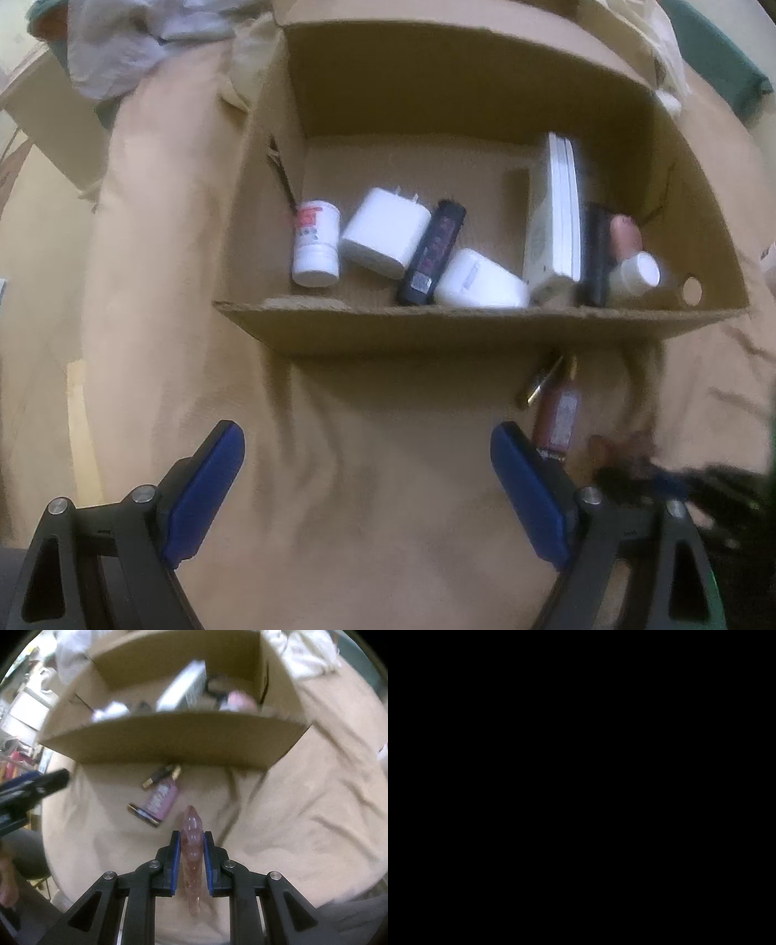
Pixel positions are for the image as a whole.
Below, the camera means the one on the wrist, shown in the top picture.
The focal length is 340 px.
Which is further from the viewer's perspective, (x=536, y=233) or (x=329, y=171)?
(x=329, y=171)

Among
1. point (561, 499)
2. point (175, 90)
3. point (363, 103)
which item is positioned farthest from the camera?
point (175, 90)

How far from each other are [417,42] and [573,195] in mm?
135

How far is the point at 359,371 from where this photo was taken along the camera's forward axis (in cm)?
18.4

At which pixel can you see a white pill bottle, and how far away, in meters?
(316, 244), 0.182 meters

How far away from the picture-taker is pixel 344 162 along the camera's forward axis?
0.229 meters

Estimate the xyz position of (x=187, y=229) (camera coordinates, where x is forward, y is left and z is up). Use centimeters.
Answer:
(20.7, 14.2, 6.3)

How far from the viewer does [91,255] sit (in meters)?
0.200

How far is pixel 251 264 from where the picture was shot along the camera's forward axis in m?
0.123

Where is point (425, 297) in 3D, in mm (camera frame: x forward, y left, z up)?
(193, -21, 10)

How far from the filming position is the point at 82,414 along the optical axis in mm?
161

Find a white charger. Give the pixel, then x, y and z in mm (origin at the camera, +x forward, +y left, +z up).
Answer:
(391, 229), at (187, -2, 48)

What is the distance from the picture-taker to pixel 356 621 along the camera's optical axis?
0.136 metres

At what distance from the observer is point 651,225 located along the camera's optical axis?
20.5cm

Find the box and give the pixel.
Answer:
(481, 329)

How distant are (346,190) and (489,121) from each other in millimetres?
125

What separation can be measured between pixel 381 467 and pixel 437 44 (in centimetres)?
25.0

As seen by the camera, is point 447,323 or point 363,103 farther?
point 363,103

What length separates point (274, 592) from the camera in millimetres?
139

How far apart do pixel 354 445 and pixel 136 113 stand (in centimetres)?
40.4
